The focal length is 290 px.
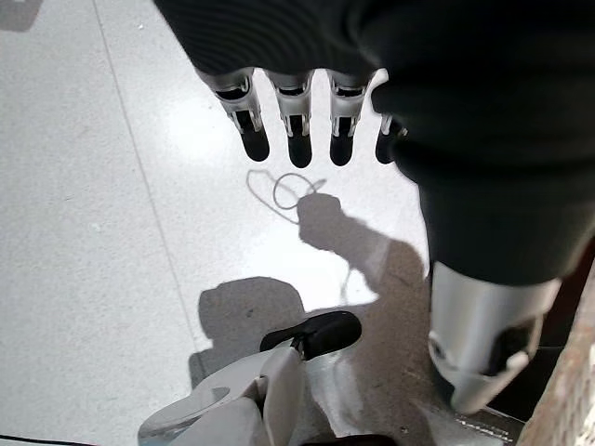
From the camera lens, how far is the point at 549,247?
2.59 inches

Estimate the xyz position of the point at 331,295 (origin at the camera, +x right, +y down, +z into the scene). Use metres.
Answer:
(0.053, 0.107, 0.563)

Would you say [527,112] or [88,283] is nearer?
[527,112]

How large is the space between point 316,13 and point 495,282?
78mm

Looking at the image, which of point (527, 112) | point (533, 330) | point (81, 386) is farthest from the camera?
point (81, 386)

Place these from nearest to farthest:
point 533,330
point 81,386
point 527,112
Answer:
point 527,112
point 533,330
point 81,386

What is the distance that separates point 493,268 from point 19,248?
30.28 inches

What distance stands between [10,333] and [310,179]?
2.103 feet

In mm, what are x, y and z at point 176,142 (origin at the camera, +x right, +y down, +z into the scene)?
(-254, -194, 581)

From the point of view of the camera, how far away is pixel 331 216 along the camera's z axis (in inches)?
22.60

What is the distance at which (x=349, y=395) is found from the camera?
55.0 cm

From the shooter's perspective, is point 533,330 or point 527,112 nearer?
point 527,112

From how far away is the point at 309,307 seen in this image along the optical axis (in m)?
0.561

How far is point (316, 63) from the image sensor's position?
0.080 metres

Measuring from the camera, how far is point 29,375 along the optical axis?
54.1cm

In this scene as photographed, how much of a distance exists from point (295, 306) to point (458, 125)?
527 millimetres

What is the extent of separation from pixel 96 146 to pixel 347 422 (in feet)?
2.368

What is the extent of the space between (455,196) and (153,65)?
0.715m

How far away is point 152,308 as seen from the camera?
0.554m

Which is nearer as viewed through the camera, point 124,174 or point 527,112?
point 527,112

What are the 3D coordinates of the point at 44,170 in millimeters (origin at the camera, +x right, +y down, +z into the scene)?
(-510, -136, 572)

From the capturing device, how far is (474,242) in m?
0.072

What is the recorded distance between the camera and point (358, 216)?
0.575 meters
